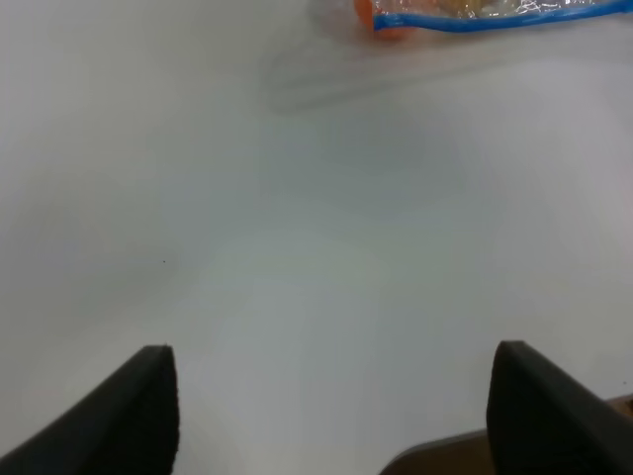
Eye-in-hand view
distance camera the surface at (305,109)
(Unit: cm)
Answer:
49 cm
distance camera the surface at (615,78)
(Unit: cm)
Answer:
54 cm
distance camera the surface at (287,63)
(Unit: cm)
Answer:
52 cm
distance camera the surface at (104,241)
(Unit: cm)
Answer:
42 cm
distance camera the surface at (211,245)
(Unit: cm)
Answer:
42 cm
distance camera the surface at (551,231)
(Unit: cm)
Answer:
44 cm
